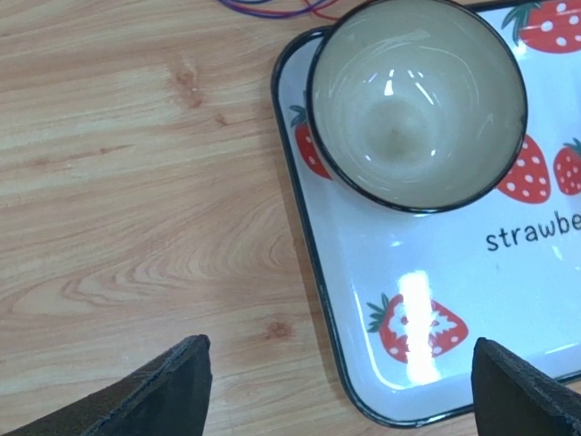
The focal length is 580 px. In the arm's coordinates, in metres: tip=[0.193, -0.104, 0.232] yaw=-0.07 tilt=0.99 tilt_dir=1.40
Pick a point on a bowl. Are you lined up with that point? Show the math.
Bowl: at (418, 101)
Where the gripper would land if lowered straight down: (287, 347)
Gap right in the image ≈ 0.081 m
Gap up in the image ≈ 0.163 m
Image right, in the arm's axes = (cos(yaw), sin(yaw)) = (cos(-0.07), sin(-0.07)) = (0.998, -0.070)
Image up, in the arm's axes = (-sin(yaw), cos(yaw)) = (0.070, 0.998)
Move = gap right × image right + gap up × image up = 0.081 × (0.998, -0.070) + 0.163 × (0.070, 0.998) = (0.092, 0.157) m
New position = tip + move = (0.193, -0.104) + (0.092, 0.157) = (0.285, 0.053) m
Distance to move = √(0.092² + 0.157²) = 0.182 m
Lined up (within 0.02 m)? 0.182 ≥ 0.02, so no
